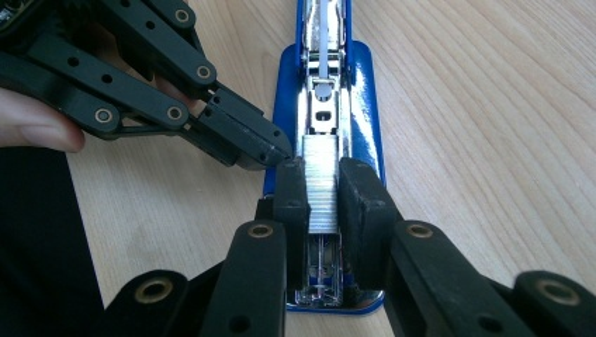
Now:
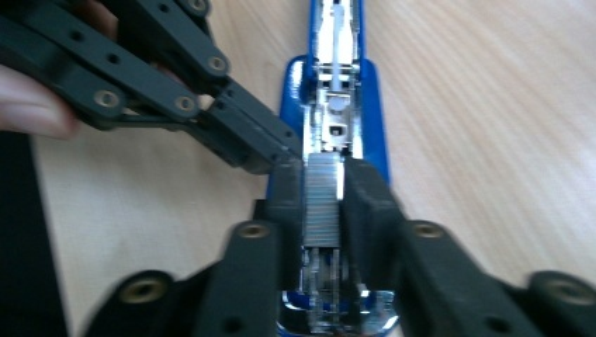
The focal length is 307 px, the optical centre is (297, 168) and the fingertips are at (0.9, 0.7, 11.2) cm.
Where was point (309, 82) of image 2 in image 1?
[300, 70]
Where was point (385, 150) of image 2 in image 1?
[378, 133]
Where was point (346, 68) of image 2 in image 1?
[333, 53]
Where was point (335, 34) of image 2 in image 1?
[321, 21]
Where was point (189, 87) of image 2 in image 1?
[183, 94]
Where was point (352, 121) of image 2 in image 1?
[338, 105]
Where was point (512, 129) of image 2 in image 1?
[513, 104]
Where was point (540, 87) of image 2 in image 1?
[545, 58]
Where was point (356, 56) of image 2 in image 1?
[342, 42]
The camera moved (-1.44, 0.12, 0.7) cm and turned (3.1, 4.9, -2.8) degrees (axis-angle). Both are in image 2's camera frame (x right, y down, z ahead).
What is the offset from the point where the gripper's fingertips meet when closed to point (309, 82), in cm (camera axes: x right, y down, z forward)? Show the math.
Match in image 1: (300, 70)
Lens distortion: small
With the camera's turn undone = (300, 70) rotated by (-3.1, -4.9, 2.8) degrees = (278, 87)
Parallax in x = 278 - 309 = -31 px
Pixels from centre = 278 - 297 = -19 px
Depth = (focal length × move right - pixels from centre × move ahead) / parallax = (307 × (-1.44) - (-19) × 0.7) / (-31) = (-442.08 - (-13.3)) / (-31) = -428.78 / (-31) = 13.8 cm
Right of the camera = (x - centre x) × depth / focal length = (309 - 297) × 13.8 / 307 = 0.5 cm
Down from the camera = (y - centre y) × depth / focal length = (82 - 168) × 13.8 / 307 = -3.9 cm
From the fingertips = (right, down, depth) - fingertips = (0.5, -3.9, 13.8) - (0.9, 0.7, 11.2) = (-0.4, -4.6, 2.6) cm
Between the fingers? no
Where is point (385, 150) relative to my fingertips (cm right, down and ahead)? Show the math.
Match in image 1: (378, 133)
Lens distortion: small
With the camera's turn undone = (378, 133) rotated by (-3.1, -4.9, 2.8) degrees = (351, 154)
Parallax in x = 351 - 385 = -34 px
Pixels from centre = 351 - 297 = 54 px
Depth = (focal length × move right - pixels from centre × move ahead) / parallax = (307 × (-1.44) - 54 × 0.7) / (-34) = (-442.08 - 37.8) / (-34) = -479.88 / (-34) = 14.1 cm
Right of the camera = (x - centre x) × depth / focal length = (385 - 297) × 14.1 / 307 = 4.0 cm
Down from the camera = (y - centre y) × depth / focal length = (150 - 168) × 14.1 / 307 = -0.8 cm
From the fingertips = (right, down, depth) - fingertips = (4.0, -0.8, 14.1) - (0.9, 0.7, 11.2) = (3.1, -1.5, 2.9) cm
Between the fingers? no
